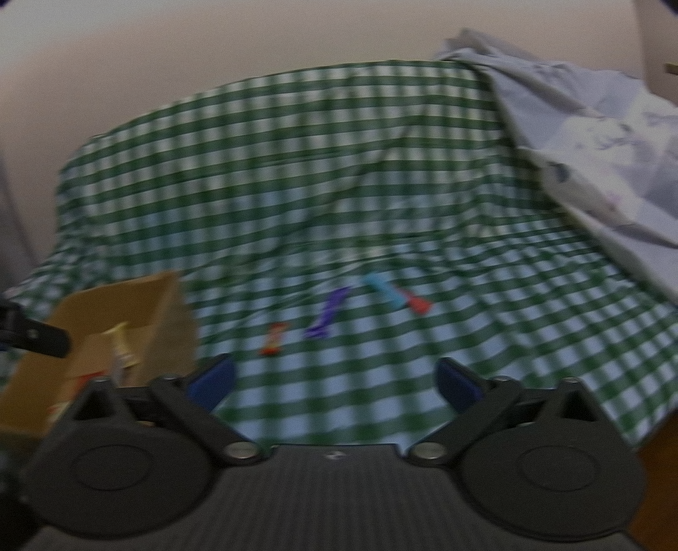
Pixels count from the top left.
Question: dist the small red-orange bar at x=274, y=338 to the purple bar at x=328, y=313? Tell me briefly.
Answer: Just about 9.9 cm.

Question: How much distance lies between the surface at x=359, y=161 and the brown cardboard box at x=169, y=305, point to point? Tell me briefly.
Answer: approx 48.4 cm

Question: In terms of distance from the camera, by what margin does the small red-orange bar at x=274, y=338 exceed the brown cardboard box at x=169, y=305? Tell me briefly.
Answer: Something like 7.5 cm.

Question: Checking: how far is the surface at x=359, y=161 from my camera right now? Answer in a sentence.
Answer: I'd say 66.1 cm.

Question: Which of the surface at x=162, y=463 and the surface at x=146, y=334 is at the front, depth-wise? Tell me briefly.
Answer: The surface at x=162, y=463, I think.

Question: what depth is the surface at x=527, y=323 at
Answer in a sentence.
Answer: Its depth is about 44.3 cm.

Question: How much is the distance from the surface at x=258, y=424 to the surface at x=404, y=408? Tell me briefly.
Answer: Approximately 18.7 cm.

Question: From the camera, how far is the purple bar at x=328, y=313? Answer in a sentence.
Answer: It's roughly 51.8 cm from the lens.

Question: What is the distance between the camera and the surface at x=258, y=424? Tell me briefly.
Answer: Approximately 37.1 cm.

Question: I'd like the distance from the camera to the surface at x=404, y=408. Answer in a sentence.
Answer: It's roughly 36.3 cm from the lens.

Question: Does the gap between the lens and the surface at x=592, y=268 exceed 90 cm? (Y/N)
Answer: N

